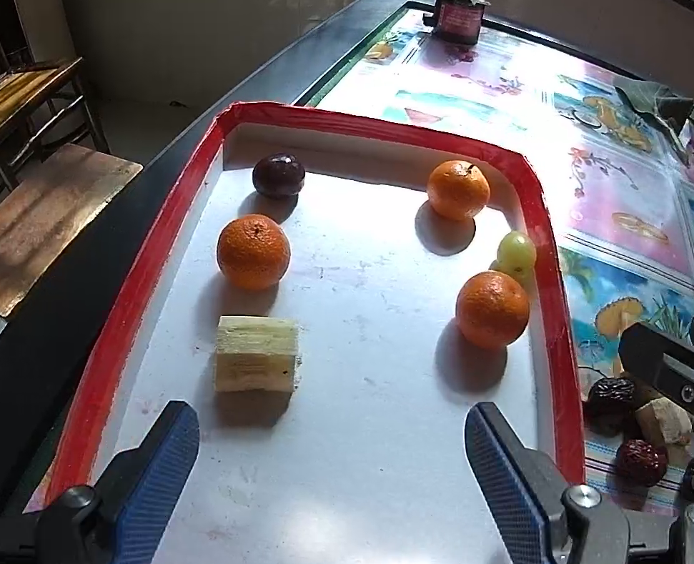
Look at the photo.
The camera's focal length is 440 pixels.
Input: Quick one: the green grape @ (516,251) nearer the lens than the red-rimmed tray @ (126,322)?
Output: No.
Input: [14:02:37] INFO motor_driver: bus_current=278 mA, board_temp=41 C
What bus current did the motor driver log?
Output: 278 mA
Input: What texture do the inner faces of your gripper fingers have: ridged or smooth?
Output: Ridged
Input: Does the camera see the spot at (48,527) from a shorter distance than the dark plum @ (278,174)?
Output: Yes.
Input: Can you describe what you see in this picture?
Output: A shallow white tray with a red rim holds three orange citrus fruits, a dark round fruit, a small green fruit and a pale block, with gripper fingers at the bottom and a colourful printed table covering around it.
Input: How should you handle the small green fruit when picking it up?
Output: Grip it very gently to avoid crushing it.
